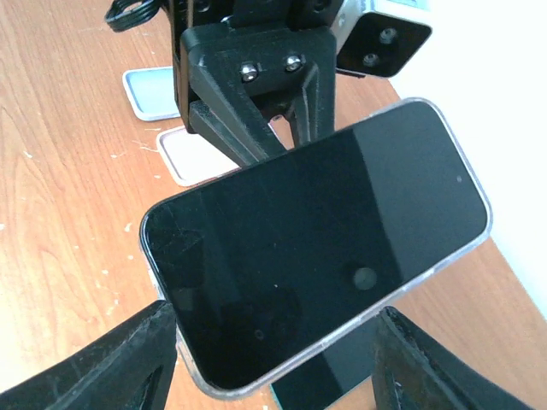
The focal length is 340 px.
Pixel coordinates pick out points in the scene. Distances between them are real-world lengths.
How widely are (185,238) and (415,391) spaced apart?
3.18 inches

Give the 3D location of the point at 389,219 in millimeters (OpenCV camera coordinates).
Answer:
(48, 7, 139)

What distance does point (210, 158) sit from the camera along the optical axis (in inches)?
16.51

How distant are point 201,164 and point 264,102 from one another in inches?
10.21

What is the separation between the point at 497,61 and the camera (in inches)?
17.89

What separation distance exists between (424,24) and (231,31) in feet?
0.316

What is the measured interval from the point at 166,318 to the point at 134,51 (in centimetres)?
47.0

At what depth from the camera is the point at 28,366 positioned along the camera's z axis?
0.282m

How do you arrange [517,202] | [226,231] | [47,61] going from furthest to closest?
[517,202] → [47,61] → [226,231]

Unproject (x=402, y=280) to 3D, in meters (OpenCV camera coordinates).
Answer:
(0.053, 0.031, 0.135)

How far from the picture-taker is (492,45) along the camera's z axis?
1.493 ft

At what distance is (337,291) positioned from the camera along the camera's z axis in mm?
127

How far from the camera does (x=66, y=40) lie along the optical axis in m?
0.429

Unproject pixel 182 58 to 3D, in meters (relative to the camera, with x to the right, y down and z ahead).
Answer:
(-0.039, -0.062, 0.142)

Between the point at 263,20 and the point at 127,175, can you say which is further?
the point at 127,175

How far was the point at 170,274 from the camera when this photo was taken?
11.3cm

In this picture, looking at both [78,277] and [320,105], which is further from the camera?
[78,277]

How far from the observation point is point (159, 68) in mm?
447

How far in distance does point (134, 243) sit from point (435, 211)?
11.84 inches

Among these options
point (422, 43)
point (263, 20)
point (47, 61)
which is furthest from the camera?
point (47, 61)

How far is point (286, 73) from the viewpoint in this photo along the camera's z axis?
0.482ft

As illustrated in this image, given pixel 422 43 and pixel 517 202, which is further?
pixel 517 202

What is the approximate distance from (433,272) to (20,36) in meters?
0.524
